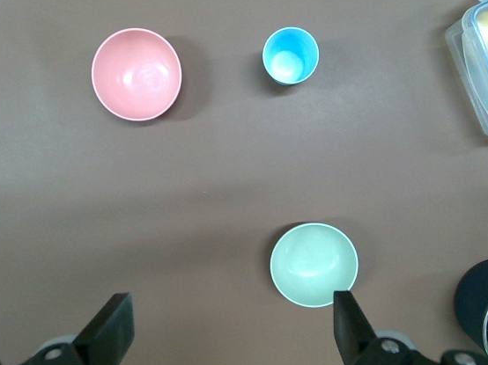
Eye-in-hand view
[request] Seen in this image, does the blue bowl at (x=291, y=52) lie left or right of the gripper?
A: left B: right
[reply] B: right
[request] Considering the location of the green bowl at (x=314, y=260), what displacement along the camera's left/right, up/down and forward/back would the blue bowl at (x=291, y=52) need to reach it?
A: right: 42 millimeters / down: 337 millimeters / forward: 38 millimeters B: left: 42 millimeters / down: 337 millimeters / forward: 38 millimeters C: right: 42 millimeters / up: 337 millimeters / forward: 38 millimeters D: left: 42 millimeters / up: 337 millimeters / forward: 38 millimeters
[reply] A: right: 42 millimeters / down: 337 millimeters / forward: 38 millimeters
